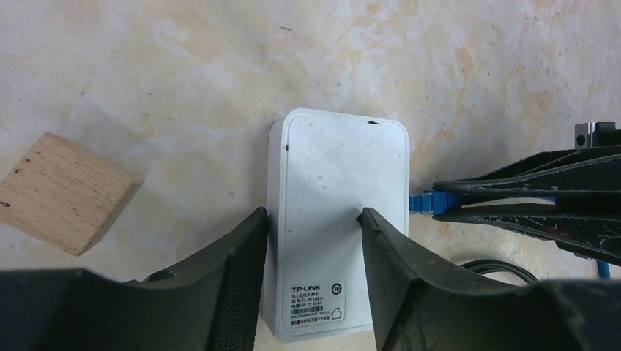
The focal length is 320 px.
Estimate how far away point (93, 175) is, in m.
0.103
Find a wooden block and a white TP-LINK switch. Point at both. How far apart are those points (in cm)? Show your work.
Wooden block: at (62, 191), depth: about 9.9 cm
White TP-LINK switch: at (337, 168), depth: about 14.7 cm
Difference across the image: about 9.1 cm
Depth difference = 14.7 - 9.9 = 4.8 cm
Straight-line distance = sqrt(difference across the image^2 + depth difference^2) = sqrt(9.1^2 + 4.8^2) = 10.3 cm
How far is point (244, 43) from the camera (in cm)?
15.4
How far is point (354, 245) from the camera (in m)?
0.149
